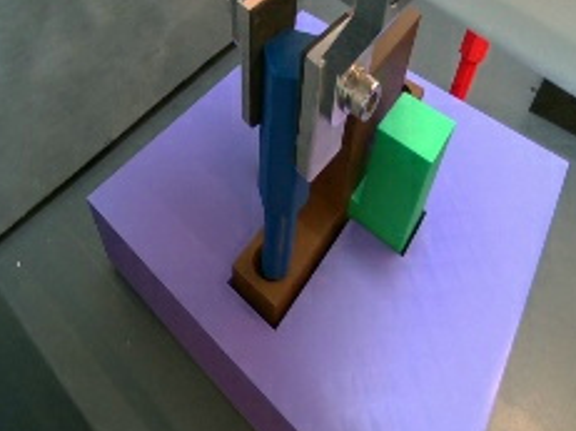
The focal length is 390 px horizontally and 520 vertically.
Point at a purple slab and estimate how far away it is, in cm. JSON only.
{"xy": [380, 384], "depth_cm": 18.7}
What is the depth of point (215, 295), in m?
0.210
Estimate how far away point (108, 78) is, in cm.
33.6
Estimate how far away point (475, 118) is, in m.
0.289
